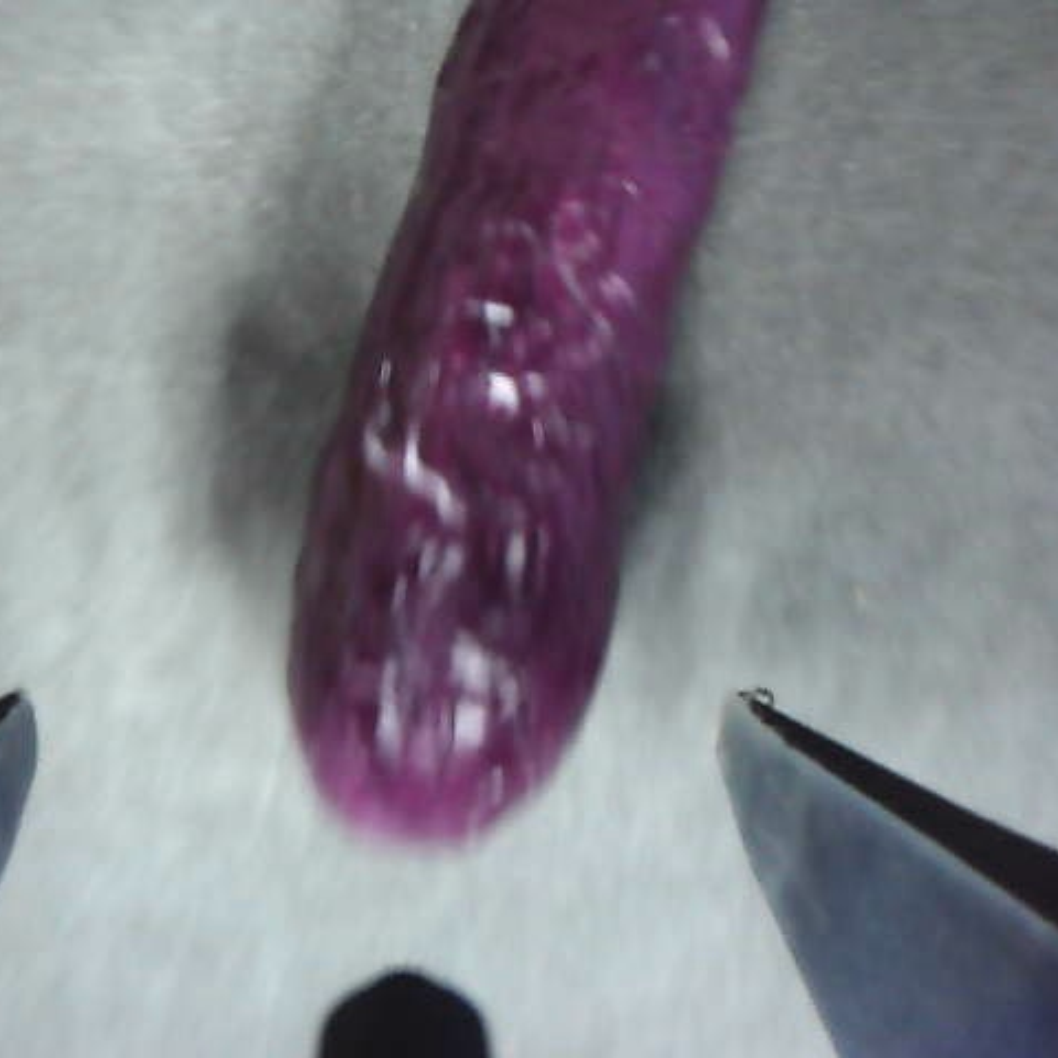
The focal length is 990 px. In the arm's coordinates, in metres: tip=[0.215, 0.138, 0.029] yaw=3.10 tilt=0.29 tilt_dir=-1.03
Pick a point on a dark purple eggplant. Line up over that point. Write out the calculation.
Dark purple eggplant: pixel (472, 483)
Going straight down, the gripper lands at: (389, 717)
Offset right in the image ≈ 0.011 m
Offset up in the image ≈ 0.032 m
Image right, in the arm's axes = (cos(yaw), sin(yaw)) = (cos(3.10), sin(3.10)) = (-0.999, 0.042)
Image up, in the arm's axes = (-sin(yaw), cos(yaw)) = (-0.042, -0.999)
Move = offset right × image right + offset up × image up = 0.011 × (-0.999, 0.042) + 0.032 × (-0.042, -0.999) = (-0.012, -0.032) m
Target = tip + move = (0.215, 0.138) + (-0.012, -0.032) = (0.203, 0.106) m
Length of the move = √((-0.012)² + (-0.032)²) = 0.034 m
Lined up before the move (within 0.02 m)? 0.034 ≥ 0.02, so no
